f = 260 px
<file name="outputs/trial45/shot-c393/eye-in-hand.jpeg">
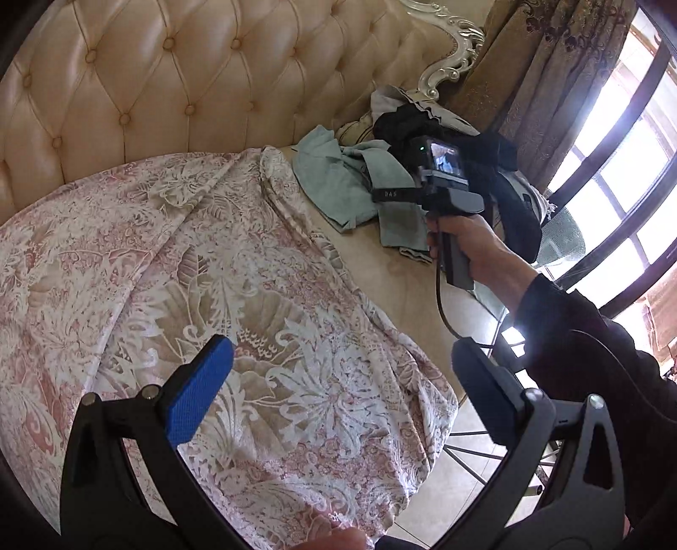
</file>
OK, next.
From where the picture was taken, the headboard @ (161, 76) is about 0.25 meters away.
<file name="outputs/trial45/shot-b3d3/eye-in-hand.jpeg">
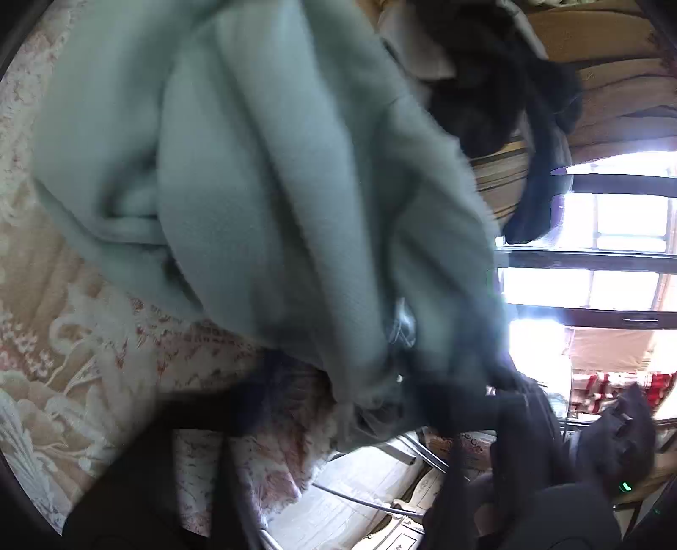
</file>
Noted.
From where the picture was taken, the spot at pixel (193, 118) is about 0.08 meters away.
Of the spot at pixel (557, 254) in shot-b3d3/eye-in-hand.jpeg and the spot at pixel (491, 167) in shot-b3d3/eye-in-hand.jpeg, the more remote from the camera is the spot at pixel (557, 254) in shot-b3d3/eye-in-hand.jpeg.
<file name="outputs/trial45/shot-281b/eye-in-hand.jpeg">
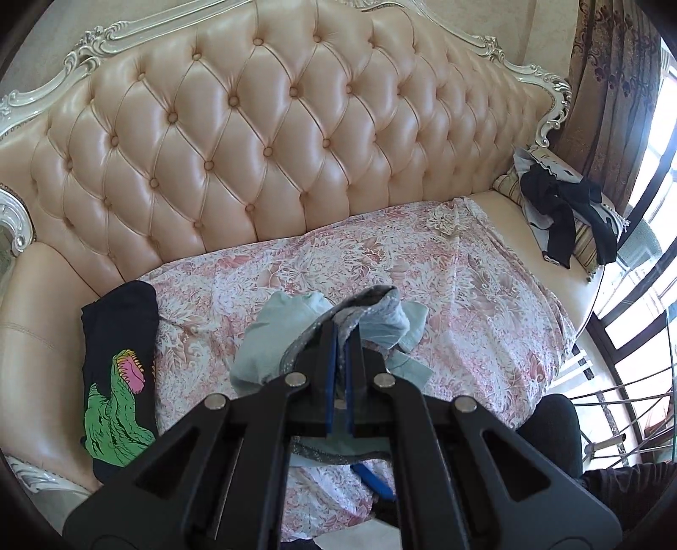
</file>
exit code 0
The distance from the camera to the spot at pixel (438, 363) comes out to 0.41 meters.
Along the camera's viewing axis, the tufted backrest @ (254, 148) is 0.46 meters out.
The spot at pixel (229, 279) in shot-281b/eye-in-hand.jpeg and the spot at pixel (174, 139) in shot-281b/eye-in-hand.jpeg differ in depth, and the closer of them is the spot at pixel (174, 139) in shot-281b/eye-in-hand.jpeg.
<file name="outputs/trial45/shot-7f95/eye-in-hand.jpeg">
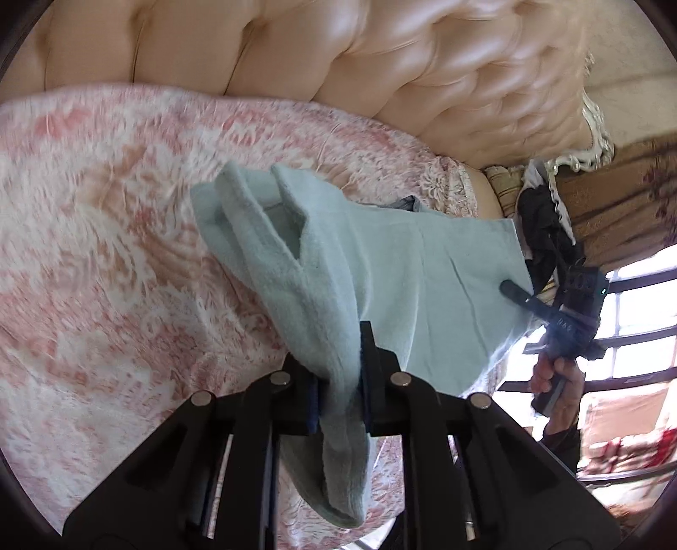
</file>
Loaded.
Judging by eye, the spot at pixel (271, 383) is 0.08 meters from the camera.
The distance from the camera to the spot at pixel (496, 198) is 0.70 meters.
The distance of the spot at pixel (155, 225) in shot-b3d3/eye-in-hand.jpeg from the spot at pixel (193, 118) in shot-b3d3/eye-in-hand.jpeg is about 0.05 meters.
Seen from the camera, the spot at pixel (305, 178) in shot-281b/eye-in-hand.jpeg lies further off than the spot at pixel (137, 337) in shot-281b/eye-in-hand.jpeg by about 0.19 meters.
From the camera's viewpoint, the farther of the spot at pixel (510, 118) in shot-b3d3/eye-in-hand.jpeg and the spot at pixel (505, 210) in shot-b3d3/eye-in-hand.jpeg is the spot at pixel (505, 210) in shot-b3d3/eye-in-hand.jpeg.
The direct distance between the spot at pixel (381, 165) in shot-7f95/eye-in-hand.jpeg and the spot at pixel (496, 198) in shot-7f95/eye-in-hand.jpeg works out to 0.52 meters.
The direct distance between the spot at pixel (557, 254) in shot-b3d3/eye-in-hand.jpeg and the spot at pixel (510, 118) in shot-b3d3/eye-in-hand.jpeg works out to 0.83 meters.
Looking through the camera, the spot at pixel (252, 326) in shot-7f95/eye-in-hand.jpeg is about 0.20 meters away.
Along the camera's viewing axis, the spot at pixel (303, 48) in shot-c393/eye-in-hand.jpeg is 0.40 meters out.
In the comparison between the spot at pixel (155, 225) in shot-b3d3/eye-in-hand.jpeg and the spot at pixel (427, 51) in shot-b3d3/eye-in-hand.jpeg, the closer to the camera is the spot at pixel (155, 225) in shot-b3d3/eye-in-hand.jpeg.
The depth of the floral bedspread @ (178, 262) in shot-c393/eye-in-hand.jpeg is 0.25 meters.
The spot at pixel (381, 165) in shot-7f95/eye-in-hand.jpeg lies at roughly 0.39 meters from the camera.
